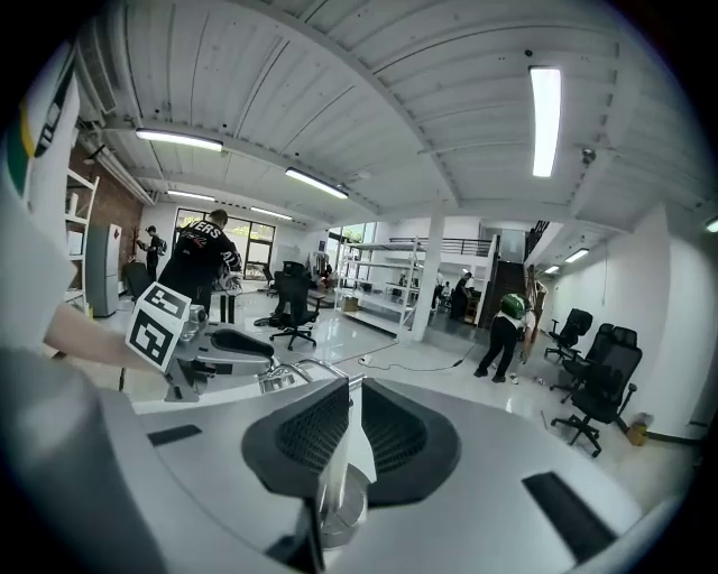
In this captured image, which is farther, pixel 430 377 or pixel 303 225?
pixel 303 225

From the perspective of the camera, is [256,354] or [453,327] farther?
[453,327]

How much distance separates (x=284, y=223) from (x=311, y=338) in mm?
4102

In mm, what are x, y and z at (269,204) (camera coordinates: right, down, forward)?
(-2306, -2385, 3974)

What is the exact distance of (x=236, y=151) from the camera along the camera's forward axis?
179.9 centimetres

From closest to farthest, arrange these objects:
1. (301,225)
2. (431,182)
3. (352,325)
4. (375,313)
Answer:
(431,182)
(352,325)
(375,313)
(301,225)

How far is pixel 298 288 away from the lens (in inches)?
84.65

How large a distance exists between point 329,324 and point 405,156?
10.856 ft

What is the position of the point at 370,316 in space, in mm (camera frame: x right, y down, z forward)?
(357, 564, 4057)

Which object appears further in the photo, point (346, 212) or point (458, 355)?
point (346, 212)

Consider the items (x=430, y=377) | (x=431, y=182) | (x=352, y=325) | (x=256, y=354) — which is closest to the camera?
(x=256, y=354)

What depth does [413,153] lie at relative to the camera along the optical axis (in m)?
1.869

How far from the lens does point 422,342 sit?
130.82 inches

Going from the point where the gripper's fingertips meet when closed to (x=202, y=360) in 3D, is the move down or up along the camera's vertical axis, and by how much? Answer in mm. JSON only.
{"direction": "down", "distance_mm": 33}

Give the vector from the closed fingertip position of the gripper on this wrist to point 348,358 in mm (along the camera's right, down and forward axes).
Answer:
(-100, 865, 2212)

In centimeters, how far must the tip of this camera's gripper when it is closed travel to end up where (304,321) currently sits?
228.7

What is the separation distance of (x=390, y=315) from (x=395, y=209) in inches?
105.30

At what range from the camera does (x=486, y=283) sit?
406.8cm

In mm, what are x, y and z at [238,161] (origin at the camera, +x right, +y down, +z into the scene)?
(-2162, -2425, 2291)

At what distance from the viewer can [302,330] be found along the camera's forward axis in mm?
2743

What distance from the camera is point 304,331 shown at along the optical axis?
106.56 inches

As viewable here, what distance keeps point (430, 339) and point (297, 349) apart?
2664 millimetres

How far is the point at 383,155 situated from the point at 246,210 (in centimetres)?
471.1

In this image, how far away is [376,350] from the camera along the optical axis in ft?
8.927

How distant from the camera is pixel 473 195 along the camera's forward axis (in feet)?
8.073

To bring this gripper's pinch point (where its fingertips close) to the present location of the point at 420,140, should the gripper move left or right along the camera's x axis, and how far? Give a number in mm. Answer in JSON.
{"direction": "right", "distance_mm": 724}

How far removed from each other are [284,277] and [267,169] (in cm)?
237.3
